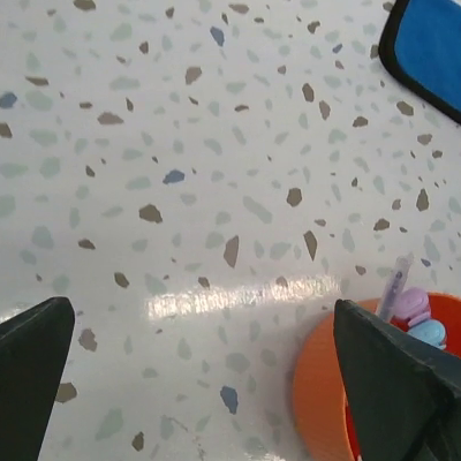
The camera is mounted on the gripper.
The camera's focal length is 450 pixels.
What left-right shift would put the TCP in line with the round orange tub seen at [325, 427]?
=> right: 2.8in
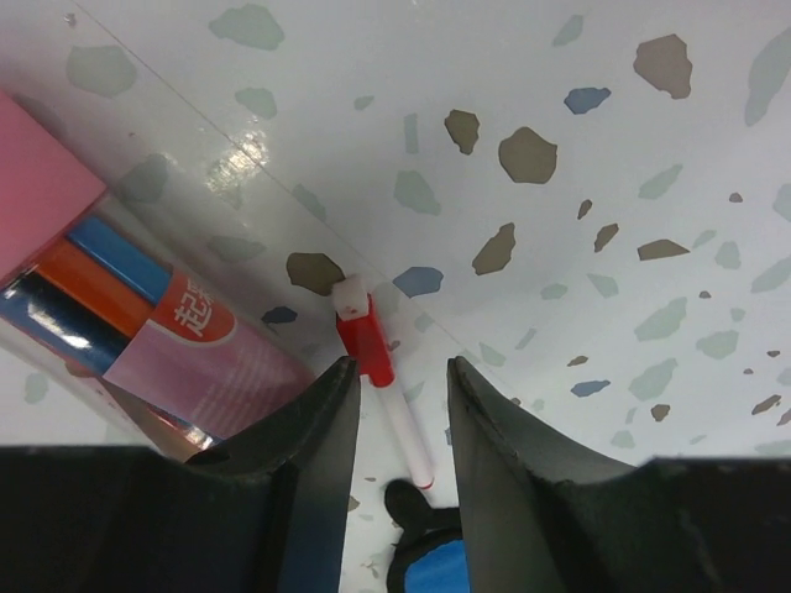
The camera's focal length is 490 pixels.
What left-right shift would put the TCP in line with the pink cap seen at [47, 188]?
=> left: 2.8in
